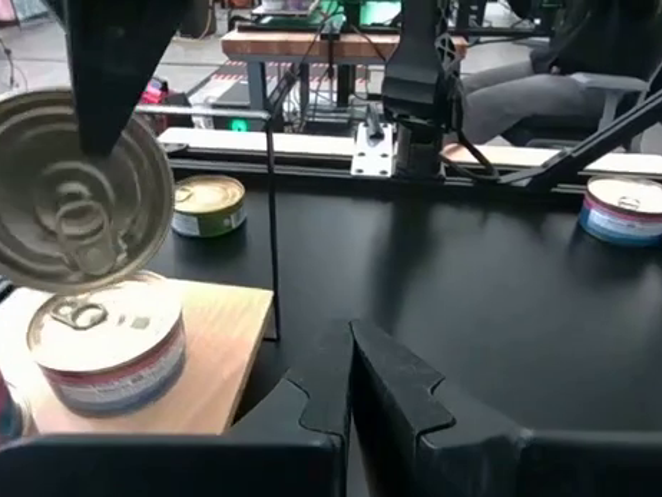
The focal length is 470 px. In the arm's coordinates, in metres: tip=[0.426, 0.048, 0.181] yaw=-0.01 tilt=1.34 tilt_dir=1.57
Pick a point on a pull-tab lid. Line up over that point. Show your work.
Pull-tab lid: at (50, 194)
Where the gripper would land: below the picture
Gap right in the picture ≈ -0.132 m
Gap up in the picture ≈ 0.115 m
Picture right, in the arm's axes = (cos(yaw), sin(yaw)) = (cos(-0.01), sin(-0.01)) = (1.000, -0.010)
Picture up, in the arm's axes = (-sin(yaw), cos(yaw)) = (0.010, 1.000)
Move = gap right · picture right + gap up · picture up = -0.132 · (1.000, -0.010) + 0.115 · (0.010, 1.000) = (-0.131, 0.116) m
Goal = tip + move = (0.426, 0.048) + (-0.131, 0.116) = (0.295, 0.164) m
Length of the move = √((-0.131)² + 0.116²) = 0.175 m
Already lined up (within 0.02 m)? 0.175 ≥ 0.02, so no
